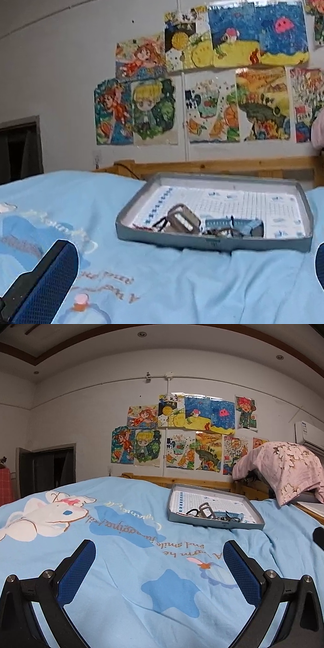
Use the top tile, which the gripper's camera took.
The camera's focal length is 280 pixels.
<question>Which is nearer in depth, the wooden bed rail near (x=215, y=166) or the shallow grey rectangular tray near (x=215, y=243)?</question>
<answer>The shallow grey rectangular tray</answer>
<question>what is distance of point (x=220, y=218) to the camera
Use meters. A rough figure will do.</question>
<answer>Around 0.50m</answer>
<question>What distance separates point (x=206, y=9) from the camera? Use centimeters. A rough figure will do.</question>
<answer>Around 134cm</answer>
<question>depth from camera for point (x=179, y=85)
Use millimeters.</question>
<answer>Around 1426mm</answer>
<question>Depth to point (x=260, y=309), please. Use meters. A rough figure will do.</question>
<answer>Around 0.27m</answer>
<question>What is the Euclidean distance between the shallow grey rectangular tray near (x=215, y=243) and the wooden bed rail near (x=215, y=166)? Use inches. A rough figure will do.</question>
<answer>Around 37in</answer>
